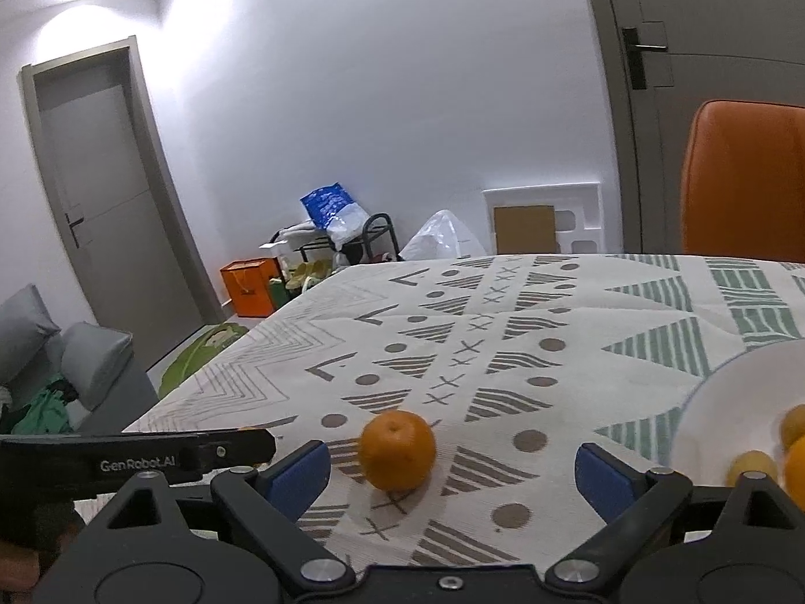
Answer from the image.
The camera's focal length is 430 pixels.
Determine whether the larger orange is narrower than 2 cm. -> no
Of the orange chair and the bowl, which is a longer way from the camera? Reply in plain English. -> When the orange chair and the bowl are compared by camera distance, the farther is the orange chair.
